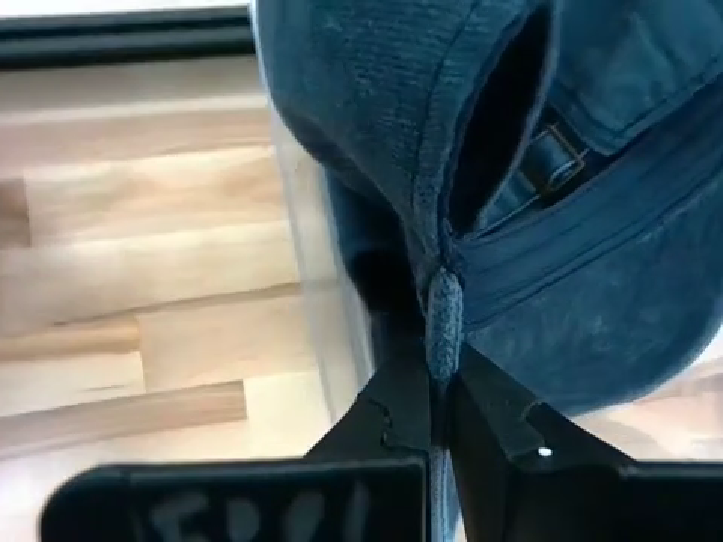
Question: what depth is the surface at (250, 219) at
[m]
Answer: I'd estimate 0.305 metres.

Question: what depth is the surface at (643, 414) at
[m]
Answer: I'd estimate 0.322 metres.

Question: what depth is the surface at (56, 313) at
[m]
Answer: I'd estimate 0.287 metres.

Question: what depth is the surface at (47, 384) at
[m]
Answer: I'd estimate 0.283 metres.

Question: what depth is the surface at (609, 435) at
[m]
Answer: I'd estimate 0.318 metres.

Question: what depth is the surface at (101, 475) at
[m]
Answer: I'd estimate 0.037 metres.

